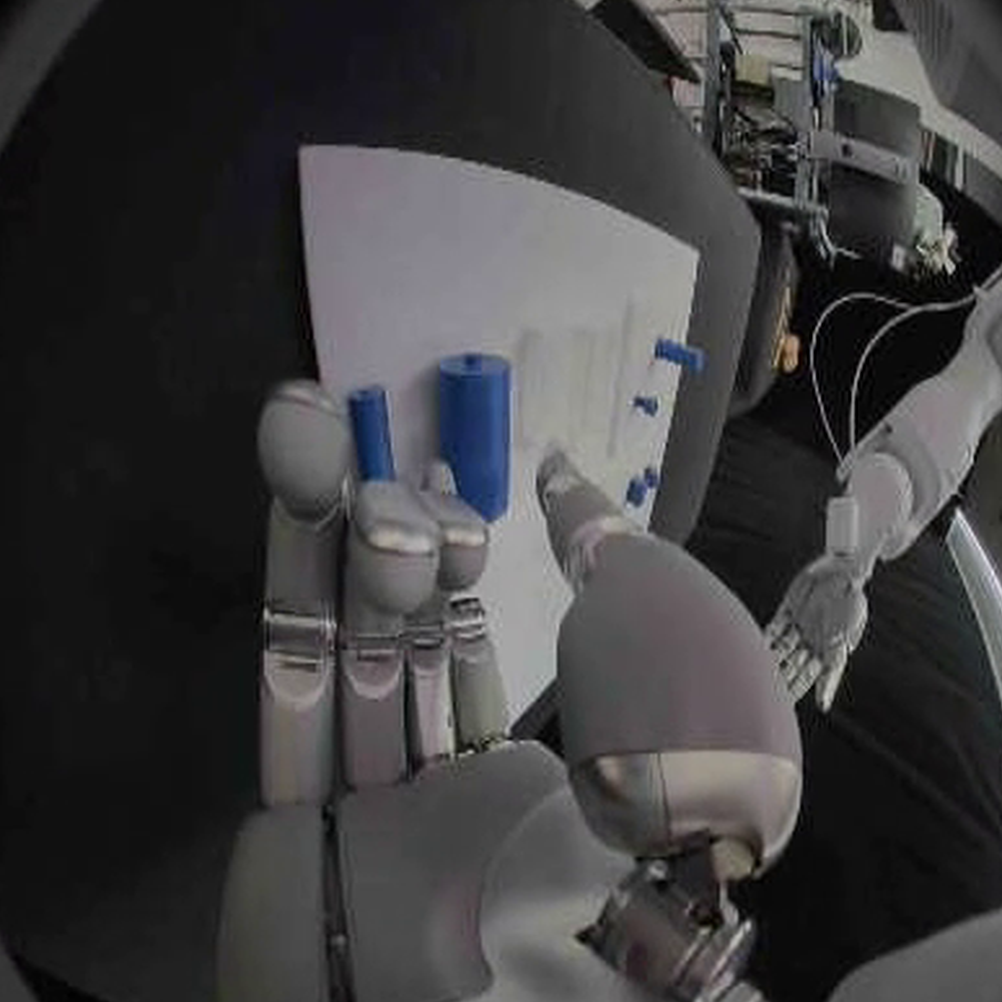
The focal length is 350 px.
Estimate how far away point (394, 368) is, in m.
0.13
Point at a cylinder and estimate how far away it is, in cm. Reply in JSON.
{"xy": [480, 431], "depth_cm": 13.9}
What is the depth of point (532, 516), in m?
0.24
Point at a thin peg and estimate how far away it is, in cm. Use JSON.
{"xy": [371, 431], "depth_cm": 12.0}
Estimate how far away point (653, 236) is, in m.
0.23
